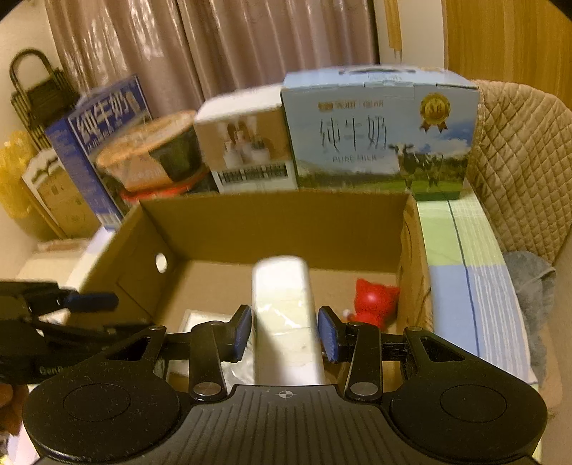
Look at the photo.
Operator: Can you tell how far the open cardboard box at (279, 222) is from the camera?
Robot: Roughly 29.2 centimetres.
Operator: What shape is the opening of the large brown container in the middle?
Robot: Roughly rectangular
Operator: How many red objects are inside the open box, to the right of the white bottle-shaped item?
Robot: There is one red object there.
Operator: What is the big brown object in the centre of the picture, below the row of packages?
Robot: An open cardboard box
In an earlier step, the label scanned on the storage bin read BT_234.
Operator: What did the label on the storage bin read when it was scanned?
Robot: The storage bin's label read BT_234.
Operator: Distance to the point at (439, 243) exceeds distance to the spot at (281, 286) by how much?
Robot: Roughly 18.6 centimetres.
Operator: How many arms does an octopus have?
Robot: An octopus has eight arms.
